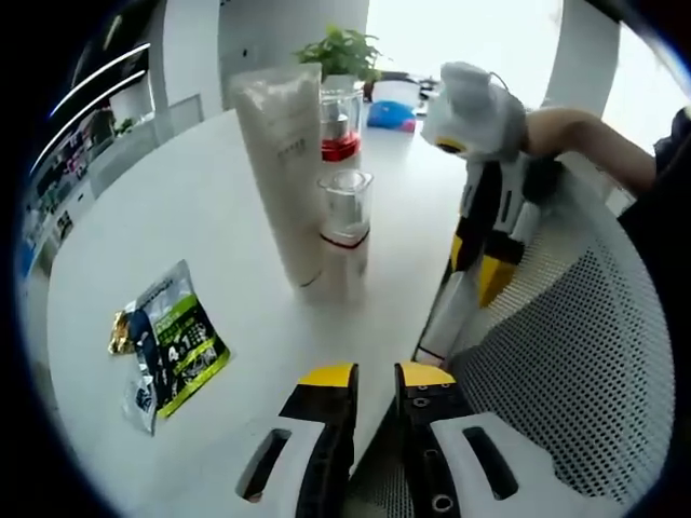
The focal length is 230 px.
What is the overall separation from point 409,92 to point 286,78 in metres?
0.566

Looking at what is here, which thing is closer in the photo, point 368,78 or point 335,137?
point 335,137

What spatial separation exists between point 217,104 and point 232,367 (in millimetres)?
3003

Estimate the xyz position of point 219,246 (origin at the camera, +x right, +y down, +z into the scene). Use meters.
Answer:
(-0.184, -0.023, 0.240)

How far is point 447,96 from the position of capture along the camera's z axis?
12.2cm

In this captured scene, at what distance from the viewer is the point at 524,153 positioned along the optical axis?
12.6 cm

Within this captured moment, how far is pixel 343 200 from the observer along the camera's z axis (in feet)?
0.402

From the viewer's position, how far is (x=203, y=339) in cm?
16.7

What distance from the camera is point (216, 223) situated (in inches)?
10.40

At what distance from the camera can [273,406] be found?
0.144 metres

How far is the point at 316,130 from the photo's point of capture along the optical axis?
0.112m

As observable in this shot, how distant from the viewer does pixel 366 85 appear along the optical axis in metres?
0.771

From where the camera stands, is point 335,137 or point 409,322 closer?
point 335,137

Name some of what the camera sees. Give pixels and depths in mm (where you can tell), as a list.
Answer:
- grey mesh chair (572, 367)
- red-collared bottle (337, 121): 131 mm
- potted plant (343, 50)
- white table (163, 216)
- white tube (443, 319): 196 mm
- tall cream tube (282, 161): 100 mm

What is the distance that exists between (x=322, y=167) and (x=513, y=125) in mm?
138

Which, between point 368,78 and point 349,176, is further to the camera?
point 368,78

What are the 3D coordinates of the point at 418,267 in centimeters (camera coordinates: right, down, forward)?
(5.4, 0.2, 24.2)

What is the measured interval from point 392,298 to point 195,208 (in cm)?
33.4
